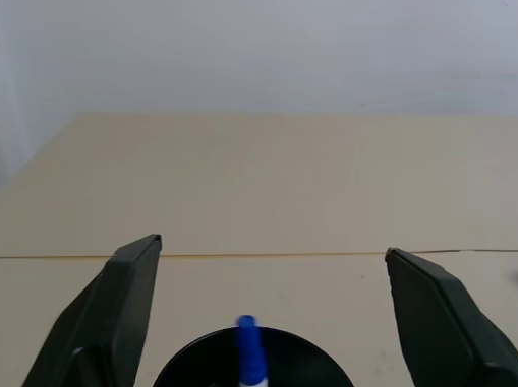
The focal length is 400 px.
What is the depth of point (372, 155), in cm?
60.1
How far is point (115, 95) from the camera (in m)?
0.76
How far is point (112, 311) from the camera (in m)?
0.09
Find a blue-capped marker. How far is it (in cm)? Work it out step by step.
Pixel: (253, 383)
Endpoints: (240, 369), (266, 368)
Size in pixels = √((266 - 240)² + (369 - 368)²) = 26 px
Actual size ≈ 1.2 cm
Depth = focal length × actual size / size in pixels = 400 × 1.2 / 26 = 18.5 cm
